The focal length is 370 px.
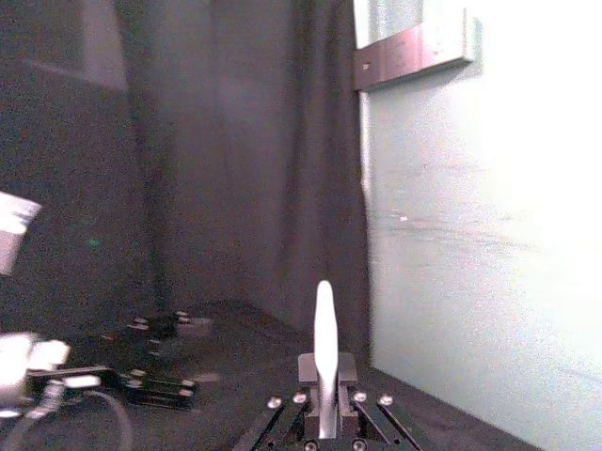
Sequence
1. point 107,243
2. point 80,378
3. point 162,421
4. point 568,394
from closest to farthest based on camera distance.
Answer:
1. point 80,378
2. point 162,421
3. point 568,394
4. point 107,243

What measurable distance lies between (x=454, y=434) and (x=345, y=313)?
51.3 cm

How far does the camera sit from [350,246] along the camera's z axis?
2.852ft

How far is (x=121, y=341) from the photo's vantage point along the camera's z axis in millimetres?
343

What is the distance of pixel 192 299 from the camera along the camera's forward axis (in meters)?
0.824

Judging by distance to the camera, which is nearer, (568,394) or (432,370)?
(568,394)

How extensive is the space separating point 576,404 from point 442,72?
617 millimetres

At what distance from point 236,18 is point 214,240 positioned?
47.2cm

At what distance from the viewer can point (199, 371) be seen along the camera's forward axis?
533 mm

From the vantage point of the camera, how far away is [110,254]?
0.723 metres

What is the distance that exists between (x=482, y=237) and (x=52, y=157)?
792 mm

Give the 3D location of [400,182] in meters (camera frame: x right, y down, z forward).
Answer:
(0.218, -0.096, 0.813)

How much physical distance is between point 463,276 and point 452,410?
13.85 inches

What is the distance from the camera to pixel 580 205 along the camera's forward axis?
21.94 inches

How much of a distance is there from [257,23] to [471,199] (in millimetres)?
569

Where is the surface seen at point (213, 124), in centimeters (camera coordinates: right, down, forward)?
(-18.3, -21.5, 78.1)

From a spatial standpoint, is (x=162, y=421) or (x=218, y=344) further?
(x=218, y=344)

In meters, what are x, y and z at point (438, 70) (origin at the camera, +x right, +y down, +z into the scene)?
(0.266, -0.300, 0.709)

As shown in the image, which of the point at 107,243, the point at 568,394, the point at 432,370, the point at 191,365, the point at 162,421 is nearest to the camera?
the point at 162,421

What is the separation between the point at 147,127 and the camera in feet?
2.377

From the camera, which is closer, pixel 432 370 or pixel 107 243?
pixel 107 243

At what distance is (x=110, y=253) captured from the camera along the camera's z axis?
0.723m

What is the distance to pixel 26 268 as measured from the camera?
661 millimetres
